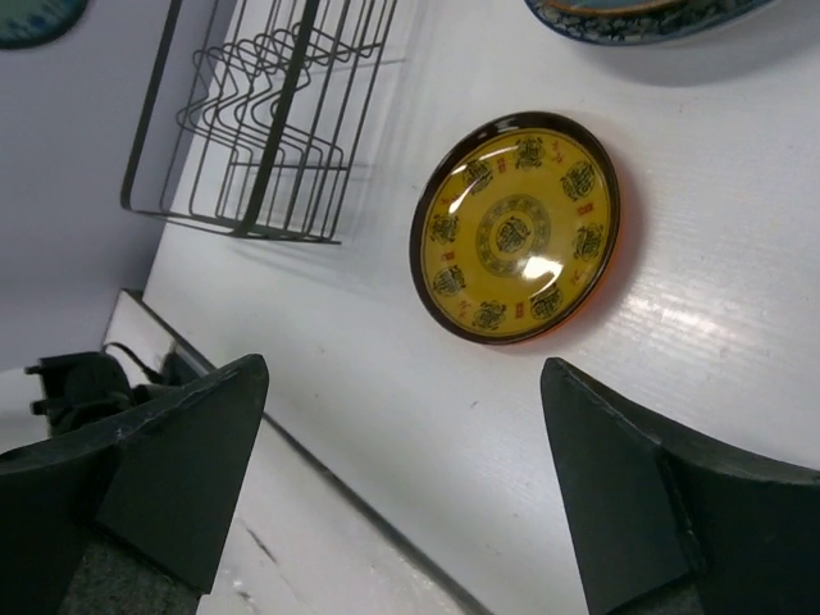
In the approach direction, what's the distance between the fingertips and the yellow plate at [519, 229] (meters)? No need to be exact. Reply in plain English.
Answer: The fingertips would draw level with the yellow plate at [519, 229] after a forward move of 0.16 meters.
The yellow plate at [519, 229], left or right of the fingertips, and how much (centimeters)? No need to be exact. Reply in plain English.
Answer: The arm's lateral step to align the jaws with the yellow plate at [519, 229] is 7 centimeters to the right.
